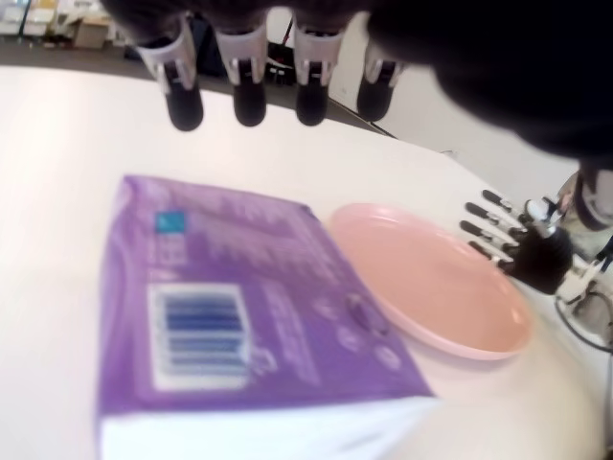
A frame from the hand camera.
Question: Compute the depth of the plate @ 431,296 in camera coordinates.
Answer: It's 30.4 centimeters away.

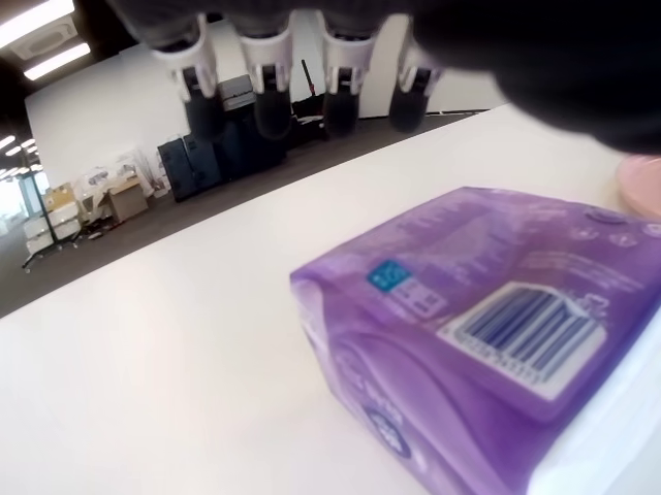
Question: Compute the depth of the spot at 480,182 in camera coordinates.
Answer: It's 41.6 centimeters away.

